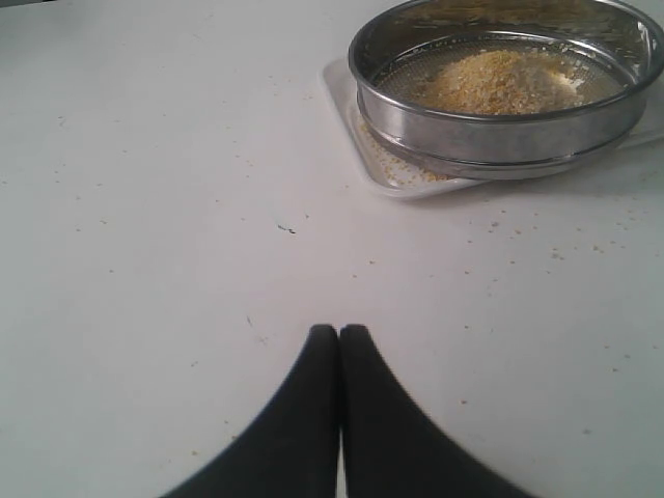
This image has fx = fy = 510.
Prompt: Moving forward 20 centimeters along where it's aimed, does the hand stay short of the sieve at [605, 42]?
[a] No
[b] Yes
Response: [b] Yes

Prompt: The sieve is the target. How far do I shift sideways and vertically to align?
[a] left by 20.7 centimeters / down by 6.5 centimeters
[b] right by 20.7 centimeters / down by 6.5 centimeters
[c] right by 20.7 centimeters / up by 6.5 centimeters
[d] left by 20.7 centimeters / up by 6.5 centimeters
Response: [c] right by 20.7 centimeters / up by 6.5 centimeters

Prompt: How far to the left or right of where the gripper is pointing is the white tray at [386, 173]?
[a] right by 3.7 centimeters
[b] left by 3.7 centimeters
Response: [a] right by 3.7 centimeters

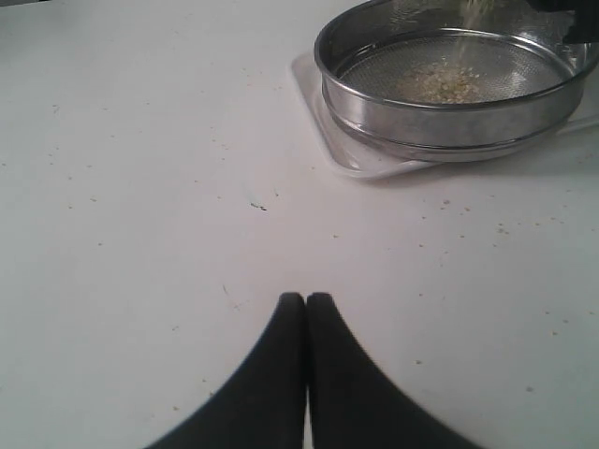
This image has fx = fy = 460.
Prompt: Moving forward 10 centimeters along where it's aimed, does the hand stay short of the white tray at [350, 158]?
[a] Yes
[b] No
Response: [a] Yes

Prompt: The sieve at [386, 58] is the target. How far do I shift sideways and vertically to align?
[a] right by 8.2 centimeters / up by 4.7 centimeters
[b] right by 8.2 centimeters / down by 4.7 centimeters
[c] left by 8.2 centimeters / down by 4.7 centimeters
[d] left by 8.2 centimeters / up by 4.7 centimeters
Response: [a] right by 8.2 centimeters / up by 4.7 centimeters

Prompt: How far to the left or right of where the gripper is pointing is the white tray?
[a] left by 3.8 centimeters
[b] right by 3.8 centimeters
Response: [b] right by 3.8 centimeters

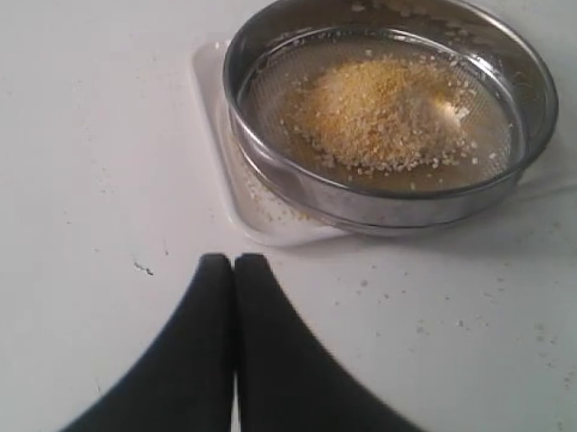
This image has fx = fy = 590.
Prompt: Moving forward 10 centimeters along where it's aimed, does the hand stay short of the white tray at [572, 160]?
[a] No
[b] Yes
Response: [b] Yes

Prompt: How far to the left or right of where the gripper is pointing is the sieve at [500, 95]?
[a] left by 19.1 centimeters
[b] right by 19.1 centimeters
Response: [b] right by 19.1 centimeters

